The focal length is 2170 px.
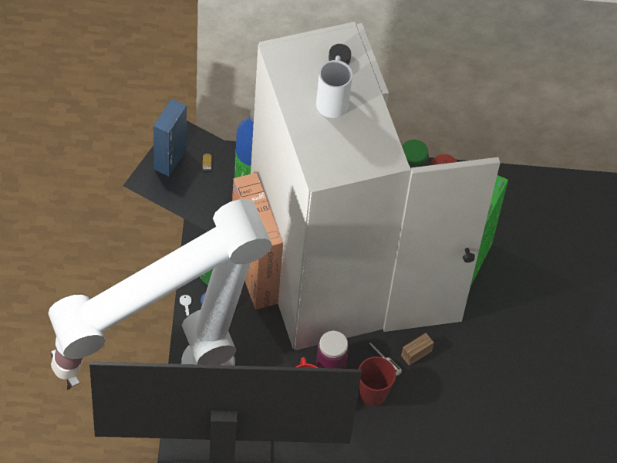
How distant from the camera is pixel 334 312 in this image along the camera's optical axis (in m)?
4.877

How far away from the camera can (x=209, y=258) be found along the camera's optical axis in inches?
175.38

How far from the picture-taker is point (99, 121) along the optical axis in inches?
251.35

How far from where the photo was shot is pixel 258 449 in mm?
4843

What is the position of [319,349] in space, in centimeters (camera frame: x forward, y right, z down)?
(488.6, 2.5, 26.6)

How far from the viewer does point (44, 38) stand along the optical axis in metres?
6.523

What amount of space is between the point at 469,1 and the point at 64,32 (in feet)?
5.952

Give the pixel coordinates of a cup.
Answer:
[375, 380]

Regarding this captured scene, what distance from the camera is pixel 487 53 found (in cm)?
528.3

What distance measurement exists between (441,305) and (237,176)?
23.01 inches

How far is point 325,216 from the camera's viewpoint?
4489mm

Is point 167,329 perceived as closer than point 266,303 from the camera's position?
No

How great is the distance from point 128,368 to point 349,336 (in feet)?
2.438

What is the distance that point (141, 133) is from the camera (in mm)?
6370

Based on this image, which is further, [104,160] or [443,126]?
[104,160]

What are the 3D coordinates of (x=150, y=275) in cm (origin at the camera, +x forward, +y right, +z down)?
(447.8, -32.5, 9.0)

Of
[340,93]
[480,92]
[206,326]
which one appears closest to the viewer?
[340,93]

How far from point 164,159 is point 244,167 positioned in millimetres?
209

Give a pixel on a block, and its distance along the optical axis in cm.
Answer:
(417, 349), 495.4 cm
